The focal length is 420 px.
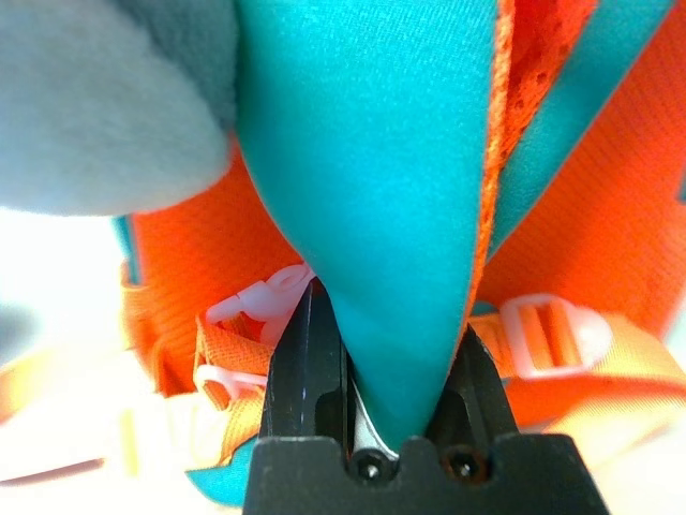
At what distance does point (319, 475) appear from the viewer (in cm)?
6.3

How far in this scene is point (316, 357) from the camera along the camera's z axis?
0.284 ft

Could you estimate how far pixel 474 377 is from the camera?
8.2 cm

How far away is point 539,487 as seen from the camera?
59mm

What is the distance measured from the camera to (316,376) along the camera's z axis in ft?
0.270

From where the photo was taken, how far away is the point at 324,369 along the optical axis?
84 mm

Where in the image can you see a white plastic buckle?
(552, 327)

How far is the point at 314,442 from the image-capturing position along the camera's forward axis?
0.221 ft
